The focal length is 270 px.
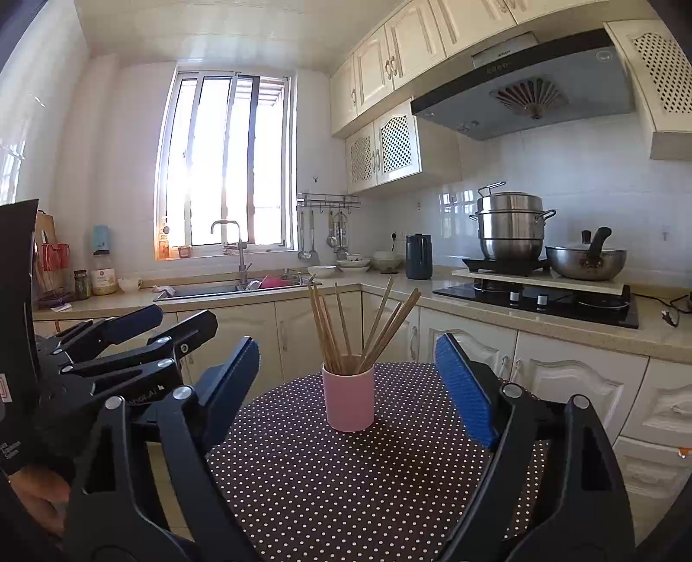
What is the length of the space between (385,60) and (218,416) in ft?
5.418

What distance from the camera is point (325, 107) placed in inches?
69.71

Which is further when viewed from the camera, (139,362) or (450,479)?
(450,479)

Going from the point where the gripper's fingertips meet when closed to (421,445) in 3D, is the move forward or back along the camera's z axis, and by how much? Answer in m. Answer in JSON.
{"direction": "forward", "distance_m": 0.194}

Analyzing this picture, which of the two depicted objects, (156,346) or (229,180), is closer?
(156,346)

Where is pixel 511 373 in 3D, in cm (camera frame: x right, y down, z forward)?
(47.4, 30.8, 60.8)

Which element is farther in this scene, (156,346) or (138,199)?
(138,199)

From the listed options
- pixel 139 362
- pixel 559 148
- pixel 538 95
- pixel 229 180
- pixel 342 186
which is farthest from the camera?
pixel 342 186

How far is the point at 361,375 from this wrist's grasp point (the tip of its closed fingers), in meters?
0.263

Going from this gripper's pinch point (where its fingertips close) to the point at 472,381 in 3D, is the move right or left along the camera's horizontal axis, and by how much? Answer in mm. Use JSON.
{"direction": "right", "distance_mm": 44}

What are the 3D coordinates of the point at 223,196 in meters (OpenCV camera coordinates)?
(-0.806, -0.461, 1.571)

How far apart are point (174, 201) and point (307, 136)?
1.022 meters

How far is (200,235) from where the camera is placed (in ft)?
5.003

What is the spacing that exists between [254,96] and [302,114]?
1.340 ft

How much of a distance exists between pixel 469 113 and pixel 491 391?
120.3 cm

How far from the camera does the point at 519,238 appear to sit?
31.08 inches

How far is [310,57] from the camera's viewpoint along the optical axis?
1.518 meters

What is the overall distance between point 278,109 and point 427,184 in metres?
1.242

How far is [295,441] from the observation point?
34.5cm

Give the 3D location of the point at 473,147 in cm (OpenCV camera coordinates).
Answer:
(71.5, -66.9, 126.3)

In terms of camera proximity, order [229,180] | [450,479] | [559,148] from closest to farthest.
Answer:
[450,479]
[559,148]
[229,180]

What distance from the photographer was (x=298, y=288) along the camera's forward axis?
1222 millimetres

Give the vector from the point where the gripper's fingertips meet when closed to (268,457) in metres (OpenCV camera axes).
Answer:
(-0.116, 0.244, 0.174)

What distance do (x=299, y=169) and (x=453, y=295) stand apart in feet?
4.350

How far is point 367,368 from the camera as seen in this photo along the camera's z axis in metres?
0.376

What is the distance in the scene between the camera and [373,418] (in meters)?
0.398

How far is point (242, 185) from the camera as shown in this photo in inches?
64.62
